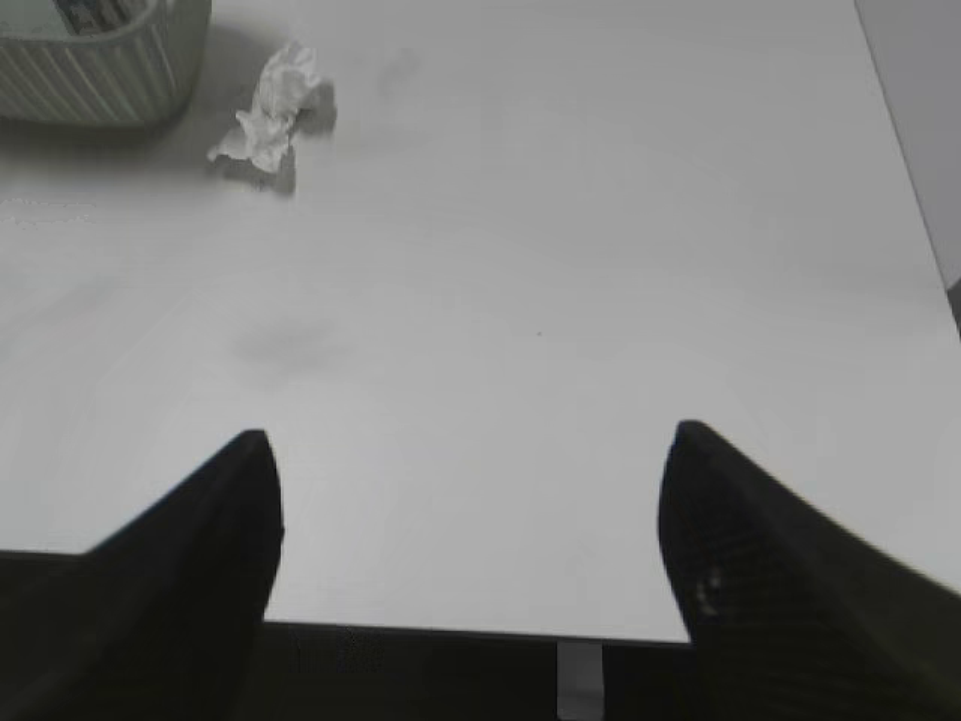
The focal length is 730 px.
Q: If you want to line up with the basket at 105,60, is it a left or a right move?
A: Left
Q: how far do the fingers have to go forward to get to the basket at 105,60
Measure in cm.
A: 31.8cm
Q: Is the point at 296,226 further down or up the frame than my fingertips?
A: Up
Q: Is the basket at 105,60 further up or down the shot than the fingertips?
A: Up
